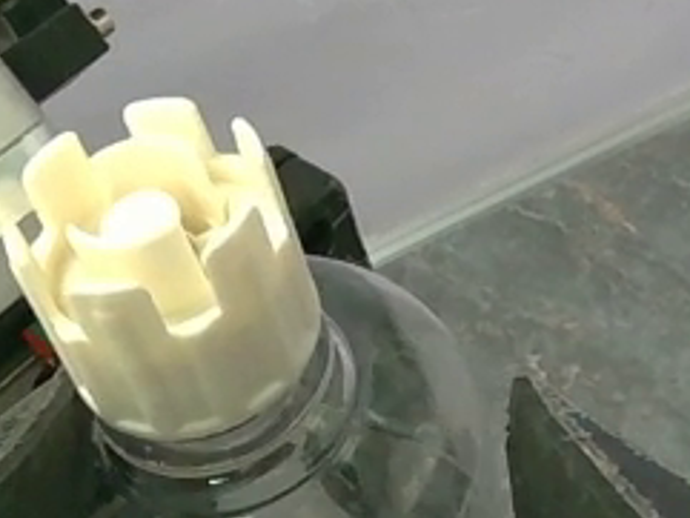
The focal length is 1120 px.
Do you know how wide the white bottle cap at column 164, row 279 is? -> 2.9 cm.
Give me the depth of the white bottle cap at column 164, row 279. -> 11.7 cm.
